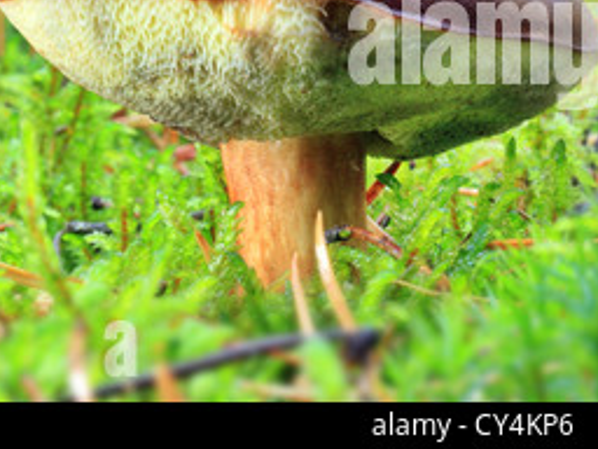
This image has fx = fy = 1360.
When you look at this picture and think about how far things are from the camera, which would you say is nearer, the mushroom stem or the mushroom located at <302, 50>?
mushroom
